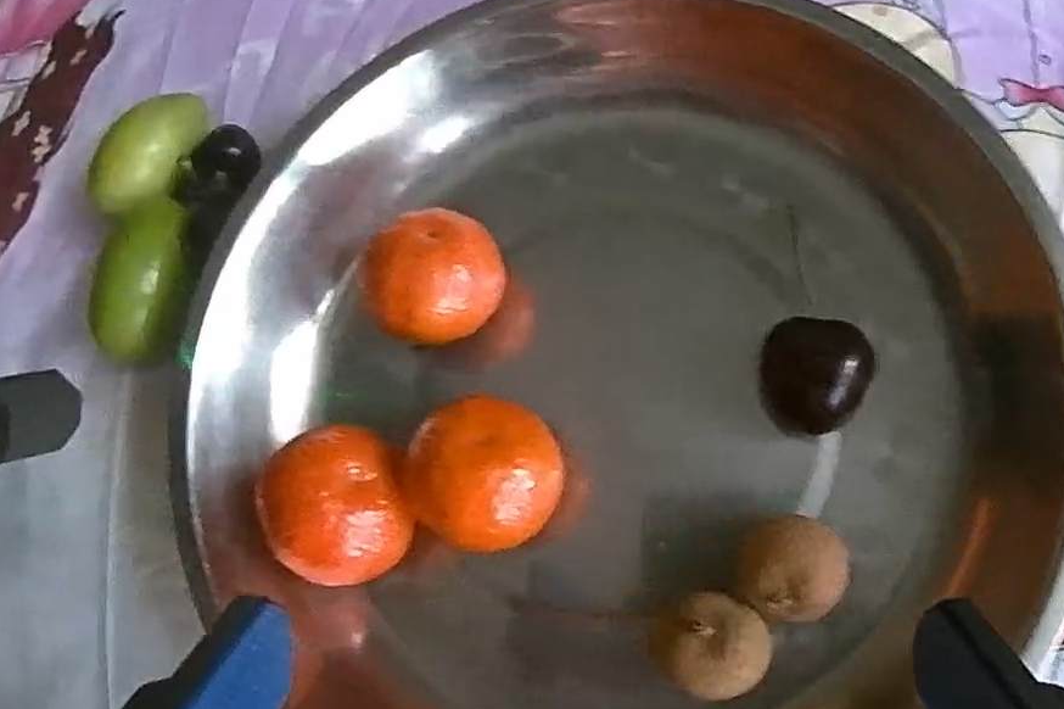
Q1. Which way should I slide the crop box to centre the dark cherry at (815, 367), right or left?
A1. right

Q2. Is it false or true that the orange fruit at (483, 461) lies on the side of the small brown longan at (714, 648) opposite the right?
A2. true

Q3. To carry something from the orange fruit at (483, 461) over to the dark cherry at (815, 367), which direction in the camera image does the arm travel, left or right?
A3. right

